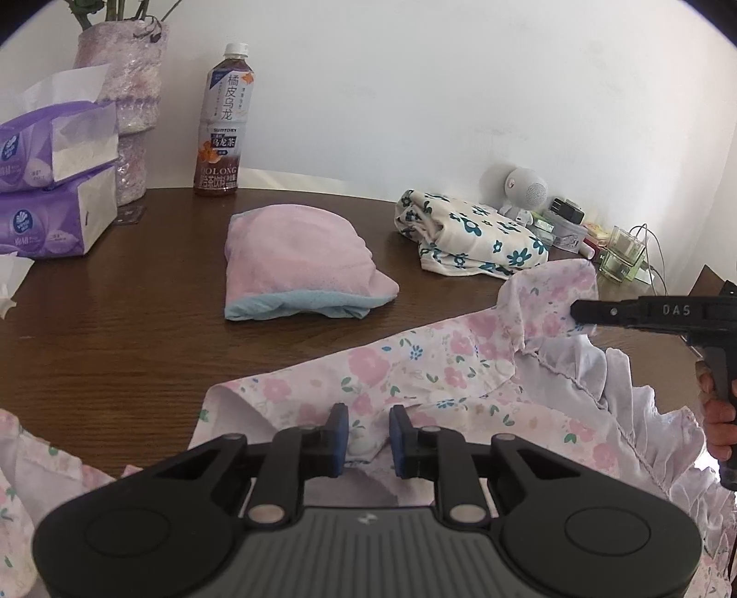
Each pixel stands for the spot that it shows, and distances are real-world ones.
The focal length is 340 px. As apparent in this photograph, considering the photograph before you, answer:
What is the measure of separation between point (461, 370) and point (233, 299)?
155mm

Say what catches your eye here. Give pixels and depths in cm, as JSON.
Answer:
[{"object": "tea bottle", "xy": [223, 128], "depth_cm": 33.9}, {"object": "vase", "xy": [129, 116], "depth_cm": 25.4}, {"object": "folded pink cloth", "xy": [299, 266], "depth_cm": 23.1}, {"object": "brown table", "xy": [114, 345], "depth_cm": 16.9}, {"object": "pink floral garment", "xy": [415, 367], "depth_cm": 19.8}, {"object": "white figurine", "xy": [526, 187], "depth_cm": 53.5}]

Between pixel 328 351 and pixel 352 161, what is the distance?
0.396 metres

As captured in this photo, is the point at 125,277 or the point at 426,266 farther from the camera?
the point at 426,266

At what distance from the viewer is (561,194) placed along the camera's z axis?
64.2cm

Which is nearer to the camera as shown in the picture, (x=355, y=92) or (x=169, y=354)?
(x=169, y=354)

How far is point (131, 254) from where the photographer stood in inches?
9.73

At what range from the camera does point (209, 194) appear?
15.30 inches

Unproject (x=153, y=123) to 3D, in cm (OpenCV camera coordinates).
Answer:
(-26.1, -25.4, 29.6)

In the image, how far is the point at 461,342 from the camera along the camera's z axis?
0.227 metres

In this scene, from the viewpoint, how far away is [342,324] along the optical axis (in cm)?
24.0

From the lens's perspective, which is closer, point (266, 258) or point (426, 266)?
point (266, 258)

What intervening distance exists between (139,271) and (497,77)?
1.991 feet

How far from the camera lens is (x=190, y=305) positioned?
216mm

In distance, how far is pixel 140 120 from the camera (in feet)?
0.891

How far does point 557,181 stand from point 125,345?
31.31 inches

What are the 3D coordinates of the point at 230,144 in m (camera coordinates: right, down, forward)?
(-0.175, -0.238, 0.359)

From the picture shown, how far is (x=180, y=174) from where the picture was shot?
0.394m
